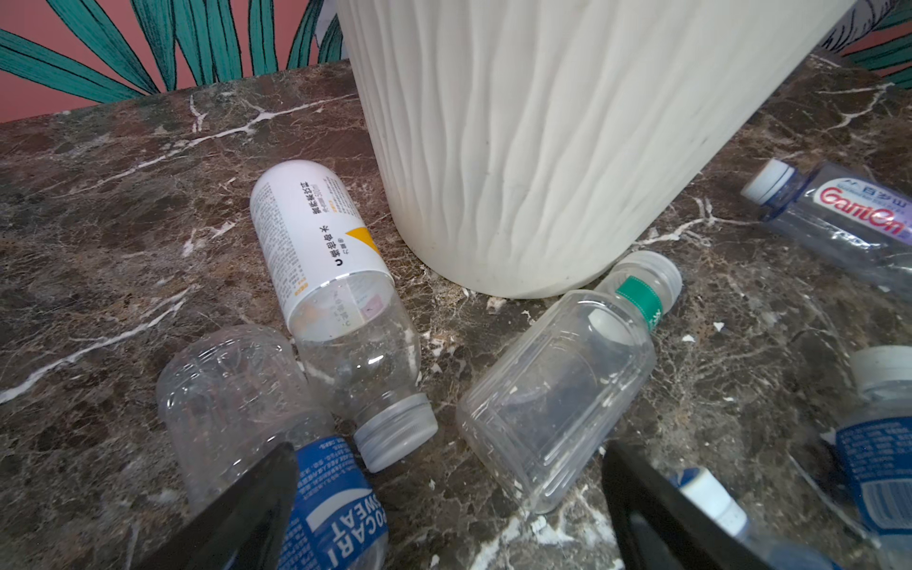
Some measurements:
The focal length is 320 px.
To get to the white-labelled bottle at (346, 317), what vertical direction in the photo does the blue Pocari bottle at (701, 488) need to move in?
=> up
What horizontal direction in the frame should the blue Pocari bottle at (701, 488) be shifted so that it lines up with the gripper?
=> left
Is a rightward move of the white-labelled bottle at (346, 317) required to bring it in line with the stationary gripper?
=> yes
